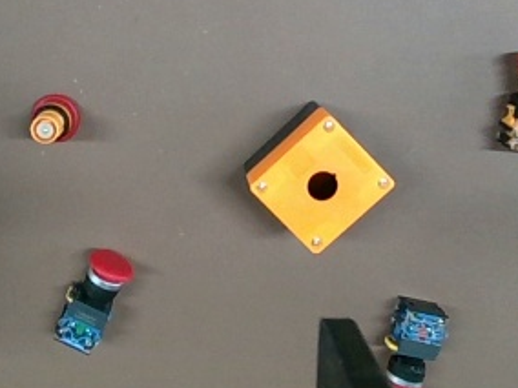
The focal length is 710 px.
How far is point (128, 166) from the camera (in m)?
0.565
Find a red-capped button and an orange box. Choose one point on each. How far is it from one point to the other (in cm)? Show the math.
Red-capped button: at (113, 266), depth ~ 55.7 cm
Orange box: at (312, 173), depth ~ 50.2 cm
Difference in the image plane ~ 16.5 cm
Depth difference = 55.7 - 50.2 = 5.5 cm
Distance = sqrt(difference in the image plane**2 + depth difference**2) = sqrt(16.5**2 + 5.5**2) = 17.4 cm
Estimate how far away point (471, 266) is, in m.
0.574
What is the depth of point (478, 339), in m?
0.585
